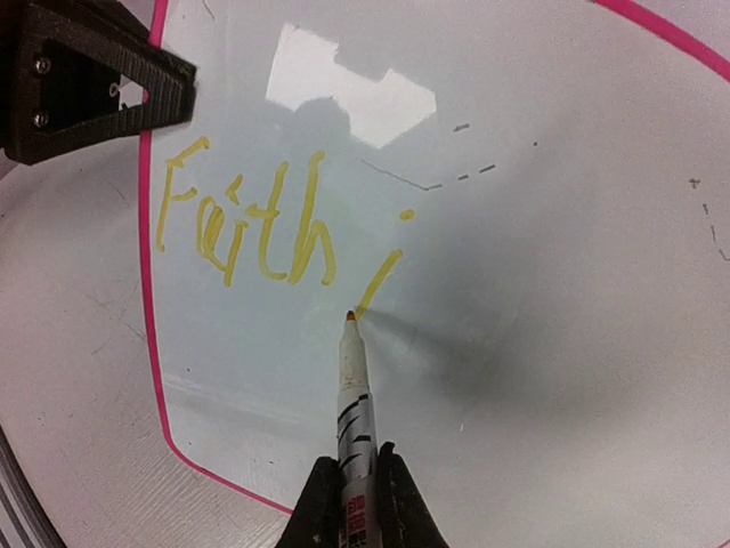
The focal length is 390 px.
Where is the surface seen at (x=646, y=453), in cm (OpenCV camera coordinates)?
(13.1, 8.0, 13.2)

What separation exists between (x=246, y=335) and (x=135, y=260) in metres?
0.244

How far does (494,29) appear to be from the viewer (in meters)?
0.084

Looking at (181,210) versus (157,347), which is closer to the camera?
(181,210)

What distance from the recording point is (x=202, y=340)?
167 millimetres

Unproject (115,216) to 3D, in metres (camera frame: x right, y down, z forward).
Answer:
(-0.251, -0.062, 0.356)

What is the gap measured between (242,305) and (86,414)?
24.0 centimetres

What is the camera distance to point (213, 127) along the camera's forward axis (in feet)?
0.391

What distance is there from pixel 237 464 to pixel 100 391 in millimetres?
158

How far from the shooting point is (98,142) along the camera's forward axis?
114 millimetres

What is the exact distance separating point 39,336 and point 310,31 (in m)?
0.373

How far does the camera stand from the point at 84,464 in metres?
0.245

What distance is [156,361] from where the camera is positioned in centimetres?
18.6

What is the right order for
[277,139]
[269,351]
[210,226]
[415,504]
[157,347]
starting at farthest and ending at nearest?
[157,347] → [269,351] → [210,226] → [277,139] → [415,504]

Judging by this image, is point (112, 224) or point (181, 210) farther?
point (112, 224)

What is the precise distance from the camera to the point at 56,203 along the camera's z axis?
0.363m

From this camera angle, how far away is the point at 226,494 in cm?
24.9
